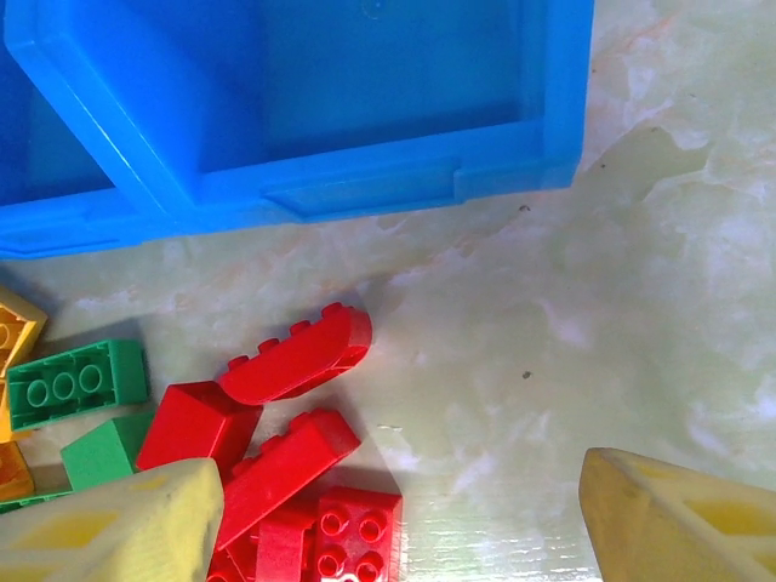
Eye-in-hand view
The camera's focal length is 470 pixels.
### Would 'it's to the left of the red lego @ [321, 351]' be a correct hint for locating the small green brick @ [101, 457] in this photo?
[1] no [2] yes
[2]

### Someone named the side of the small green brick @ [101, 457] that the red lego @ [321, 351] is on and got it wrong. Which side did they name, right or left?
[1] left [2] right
[1]

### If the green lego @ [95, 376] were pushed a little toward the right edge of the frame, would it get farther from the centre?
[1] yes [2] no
[2]

